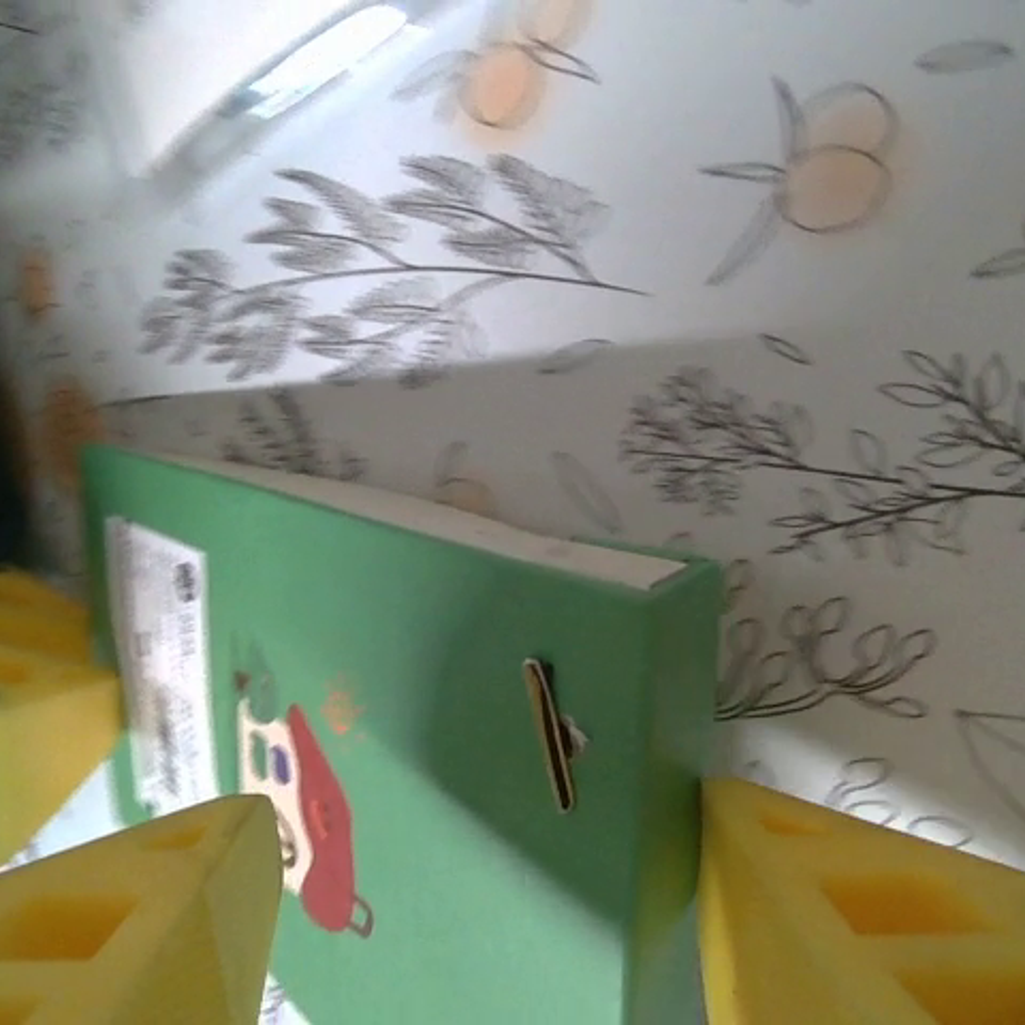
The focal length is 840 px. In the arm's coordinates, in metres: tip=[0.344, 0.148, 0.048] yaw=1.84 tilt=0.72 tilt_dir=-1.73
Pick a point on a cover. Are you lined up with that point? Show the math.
Cover: pixel (490, 908)
Spot straight below the gripper: (484, 821)
Offset right in the image: about 0.001 m
Offset up in the image: about -0.011 m
Image right, in the arm's axes = (cos(yaw), sin(yaw)) = (cos(1.84), sin(1.84)) = (-0.266, 0.964)
Image up, in the arm's axes = (-sin(yaw), cos(yaw)) = (-0.964, -0.266)
Move = offset right * image right + offset up * image up = 0.001 * (-0.266, 0.964) + (-0.011) * (-0.964, -0.266) = (0.010, 0.004) m
New position = tip + move = (0.344, 0.148) + (0.010, 0.004) = (0.354, 0.152) m
Length of the move = sqrt(0.010^2 + 0.004^2) = 0.011 m
Lined up (within 0.02 m)? 0.011 < 0.02, so yes
